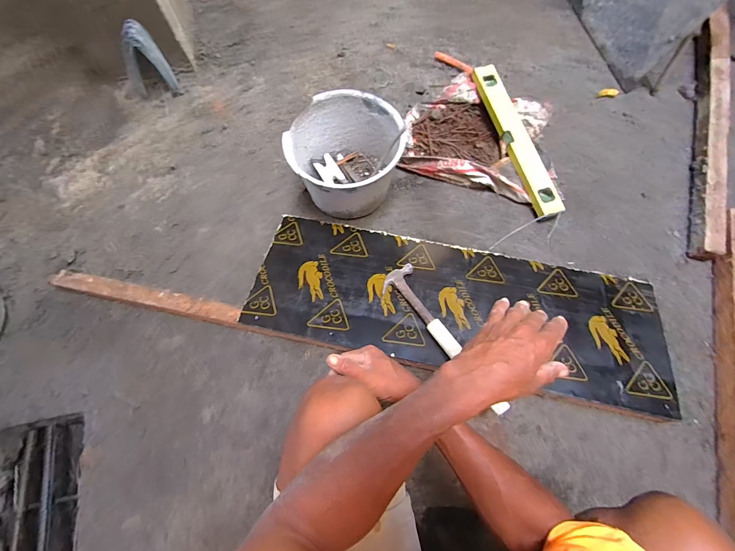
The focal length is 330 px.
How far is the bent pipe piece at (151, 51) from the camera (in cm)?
98.4
